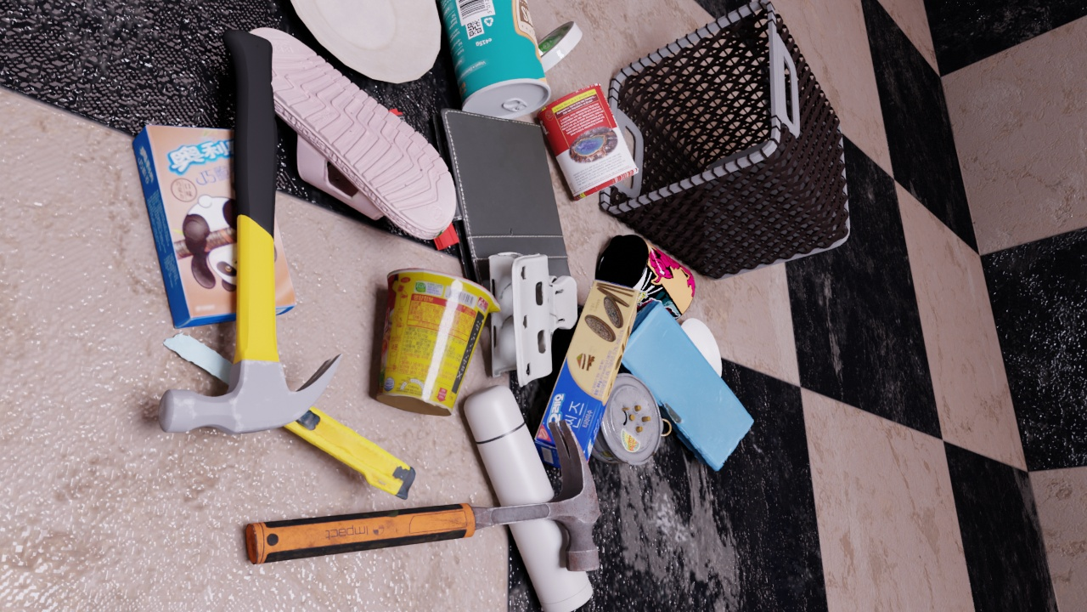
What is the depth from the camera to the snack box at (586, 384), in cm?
83.8
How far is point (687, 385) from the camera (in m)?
0.947
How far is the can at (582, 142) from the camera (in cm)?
95.4
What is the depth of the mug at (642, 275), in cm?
98.7
